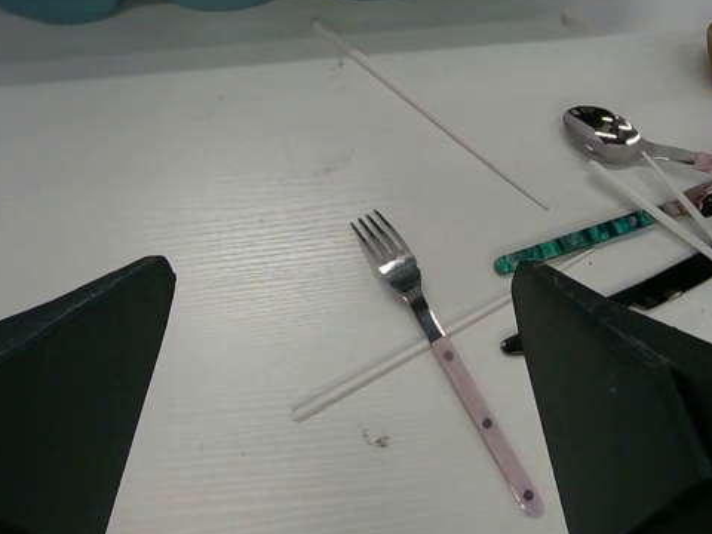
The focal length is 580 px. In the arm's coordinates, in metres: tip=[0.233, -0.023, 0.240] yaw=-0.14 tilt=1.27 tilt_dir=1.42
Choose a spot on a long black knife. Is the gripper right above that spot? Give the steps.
Long black knife: at (697, 269)
Where the gripper would land: (340, 372)
Gap right in the image ≈ 0.245 m
Gap up in the image ≈ 0.070 m
Image right, in the arm's axes = (cos(yaw), sin(yaw)) = (cos(-0.14), sin(-0.14)) = (0.990, -0.140)
Image up, in the arm's axes = (-sin(yaw), cos(yaw)) = (0.140, 0.990)
Move = gap right × image right + gap up × image up = 0.245 × (0.990, -0.140) + 0.070 × (0.140, 0.990) = (0.252, 0.035) m
Goal = tip + move = (0.233, -0.023) + (0.252, 0.035) = (0.485, 0.012) m
Distance to move = √(0.252² + 0.035²) = 0.254 m
Lined up (within 0.02 m)? 0.254 ≥ 0.02, so no
